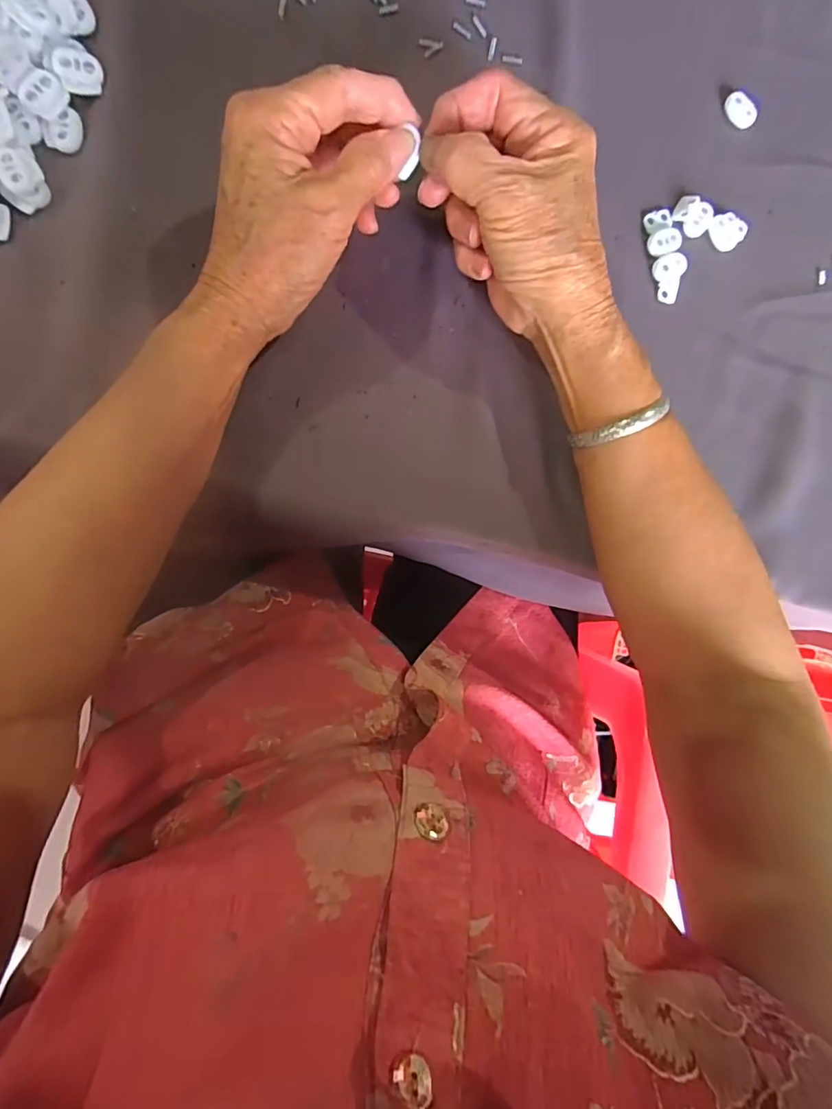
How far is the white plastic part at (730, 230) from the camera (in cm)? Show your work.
Edge pixels: (739, 217), (714, 249)
True size ≈ 2.6 cm
Size in the image = √((739 - 714)² + (249 - 217)²) = 41 px
Focal length ≈ 520 px
Depth = focal length × true size / size in the image = 520 × 2.6 / 41 = 33.0 cm
